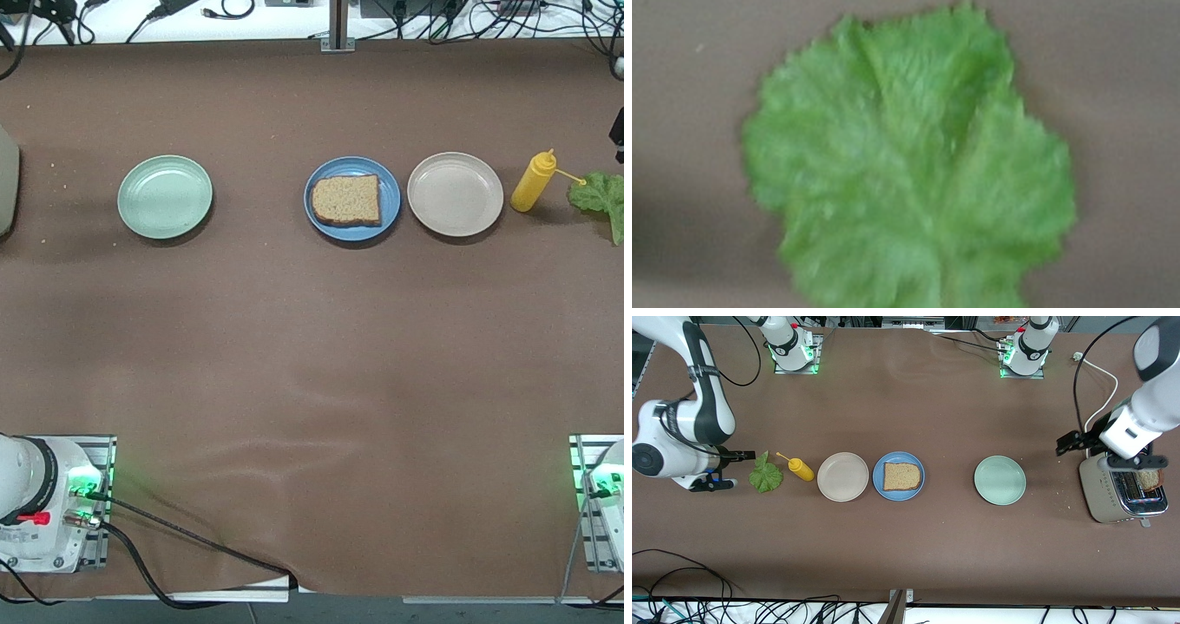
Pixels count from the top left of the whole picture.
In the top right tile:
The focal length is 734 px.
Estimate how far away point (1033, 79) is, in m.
0.27
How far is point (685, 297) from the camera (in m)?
0.31
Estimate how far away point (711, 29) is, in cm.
25.6
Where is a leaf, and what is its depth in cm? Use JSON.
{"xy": [907, 216], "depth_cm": 26.8}
